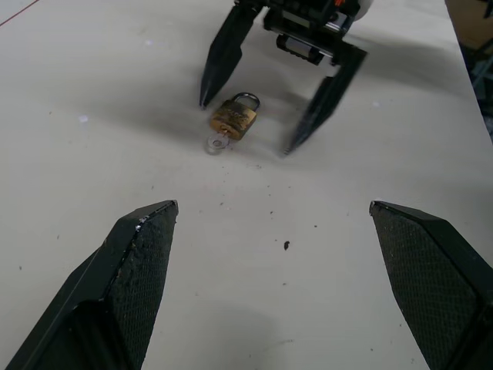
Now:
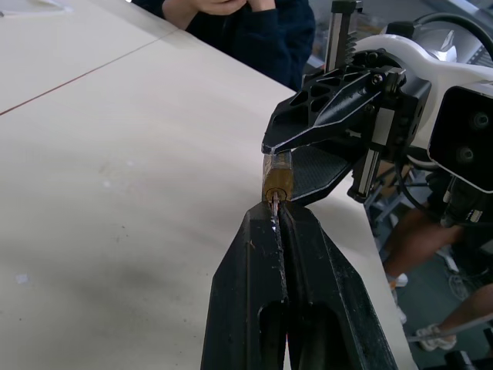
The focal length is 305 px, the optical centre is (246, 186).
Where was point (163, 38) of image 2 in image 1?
out of view
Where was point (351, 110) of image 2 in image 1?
moved
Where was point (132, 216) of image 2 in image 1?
[177, 69]
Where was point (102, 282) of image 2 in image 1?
[153, 123]
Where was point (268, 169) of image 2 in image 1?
moved
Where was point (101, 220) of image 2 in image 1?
[147, 75]
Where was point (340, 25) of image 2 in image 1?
out of view
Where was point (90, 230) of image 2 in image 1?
[137, 83]
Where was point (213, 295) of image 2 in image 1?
on the gripper
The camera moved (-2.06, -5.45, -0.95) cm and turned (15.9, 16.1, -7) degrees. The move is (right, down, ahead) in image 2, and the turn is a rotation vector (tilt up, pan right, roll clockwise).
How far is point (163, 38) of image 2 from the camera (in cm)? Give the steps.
Match in image 1: out of view, so can't triangulate
Estimated depth ≈ 54.3 cm
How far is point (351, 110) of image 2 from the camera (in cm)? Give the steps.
Match in image 1: it moved, so can't triangulate
Estimated depth ≈ 12.1 cm
